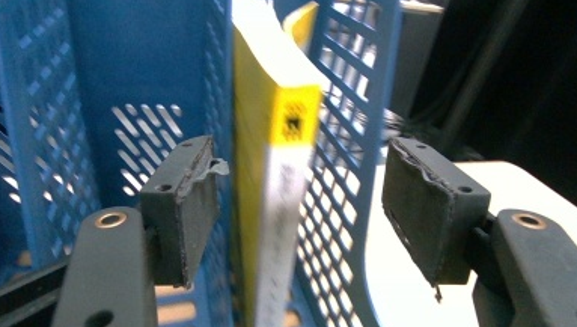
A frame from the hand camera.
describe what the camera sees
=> A blue slotted plastic basket holds an upright yellow and white book-like item, with dark gripper fingers on either side and a white surface to the right.
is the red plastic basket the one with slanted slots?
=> The slotted basket is blue, not red.
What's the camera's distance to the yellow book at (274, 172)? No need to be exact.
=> 4 in
